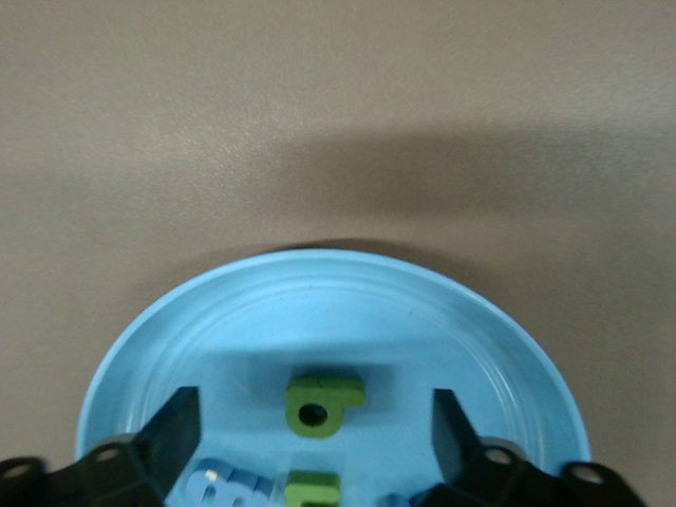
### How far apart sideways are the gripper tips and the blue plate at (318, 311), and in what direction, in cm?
right 0.1 centimetres

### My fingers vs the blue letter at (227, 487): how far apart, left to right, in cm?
left 4.0 centimetres

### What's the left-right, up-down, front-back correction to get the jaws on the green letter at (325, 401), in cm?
right 0.4 centimetres; up 0.5 centimetres; forward 0.0 centimetres

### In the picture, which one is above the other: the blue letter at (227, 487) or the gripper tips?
the gripper tips

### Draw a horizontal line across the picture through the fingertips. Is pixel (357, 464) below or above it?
below

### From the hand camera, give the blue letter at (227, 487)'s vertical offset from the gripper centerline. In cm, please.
down 4.0 centimetres

